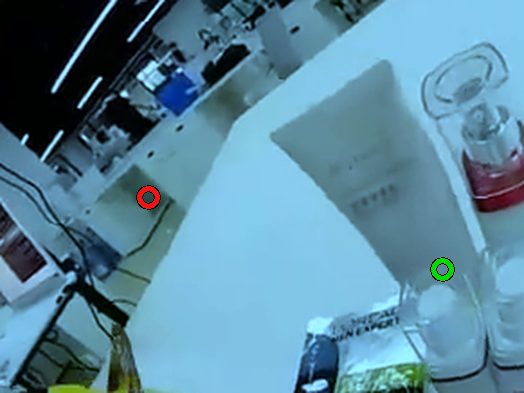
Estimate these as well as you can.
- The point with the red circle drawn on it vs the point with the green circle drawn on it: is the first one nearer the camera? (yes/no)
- no
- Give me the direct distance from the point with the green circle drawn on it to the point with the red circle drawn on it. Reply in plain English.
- The direct distance between the point with the green circle drawn on it and the point with the red circle drawn on it works out to 160.7 inches.
